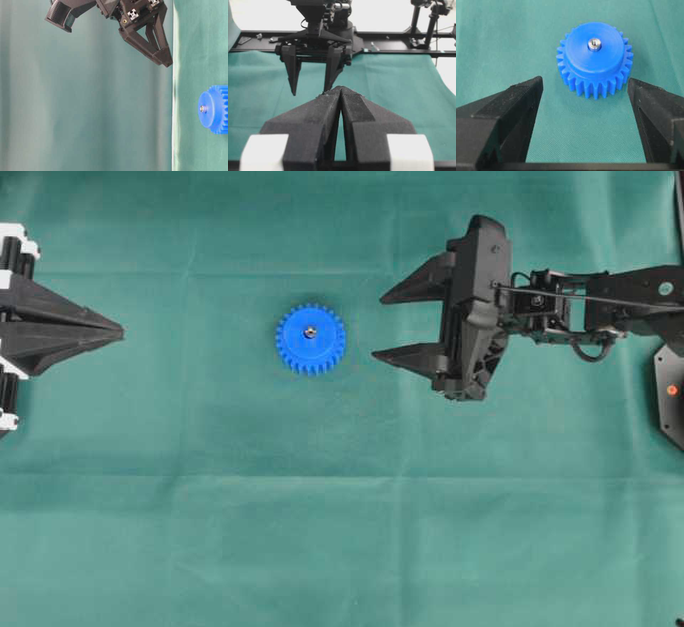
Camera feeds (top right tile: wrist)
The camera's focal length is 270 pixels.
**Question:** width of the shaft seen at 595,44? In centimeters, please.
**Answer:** 1.3 centimeters

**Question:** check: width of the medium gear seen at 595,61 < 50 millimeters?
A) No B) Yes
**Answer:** A

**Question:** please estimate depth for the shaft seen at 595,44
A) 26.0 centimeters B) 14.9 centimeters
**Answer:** A

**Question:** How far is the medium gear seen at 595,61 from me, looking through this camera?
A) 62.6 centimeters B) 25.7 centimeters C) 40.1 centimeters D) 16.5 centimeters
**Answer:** B

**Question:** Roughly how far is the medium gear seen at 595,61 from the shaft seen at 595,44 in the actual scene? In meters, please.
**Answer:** 0.017 meters

